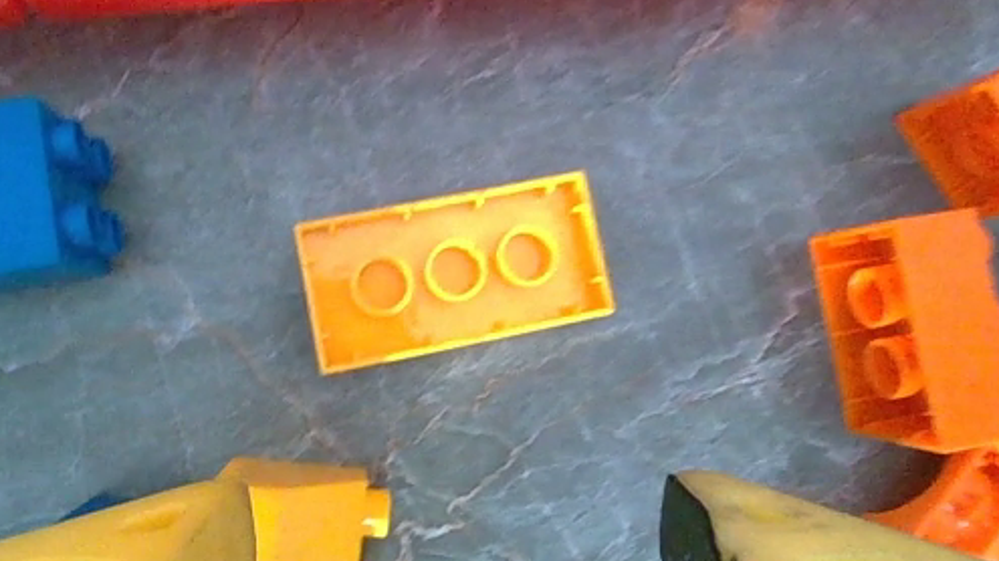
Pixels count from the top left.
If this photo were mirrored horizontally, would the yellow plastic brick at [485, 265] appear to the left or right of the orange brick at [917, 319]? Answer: right
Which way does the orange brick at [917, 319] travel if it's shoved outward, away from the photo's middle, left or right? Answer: right
